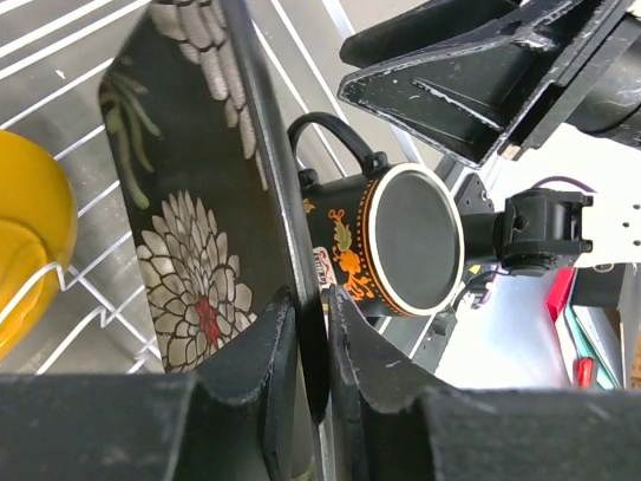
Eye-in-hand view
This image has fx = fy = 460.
* **real distance point (378, 1) to point (445, 150) (inches):** 14.0
* **distance camera to point (61, 370) (inches):** 10.9
* **est. distance point (249, 343) to point (495, 72) (inches):** 7.0
* **point (378, 1) depth (from camera) (inches):** 20.0
* **depth of point (571, 233) (inches):** 18.0
* **range offset point (64, 148) behind point (445, 150) (inches):** 2.1
